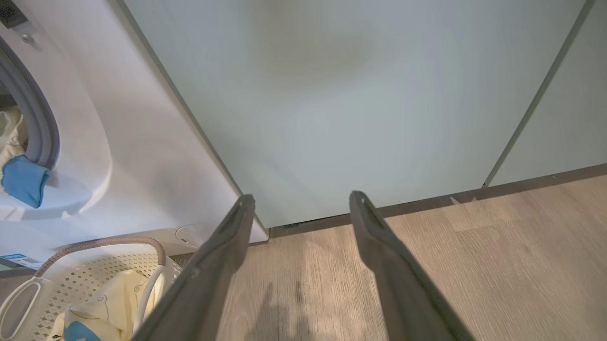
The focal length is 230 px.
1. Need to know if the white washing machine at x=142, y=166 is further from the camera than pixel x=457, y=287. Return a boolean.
False
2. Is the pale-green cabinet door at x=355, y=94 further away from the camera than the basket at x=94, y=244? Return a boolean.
False
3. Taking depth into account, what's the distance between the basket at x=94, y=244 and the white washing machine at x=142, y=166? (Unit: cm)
27
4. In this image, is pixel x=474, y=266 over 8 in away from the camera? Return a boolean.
True
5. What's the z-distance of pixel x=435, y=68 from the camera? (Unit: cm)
24
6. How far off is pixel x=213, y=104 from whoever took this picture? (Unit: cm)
25
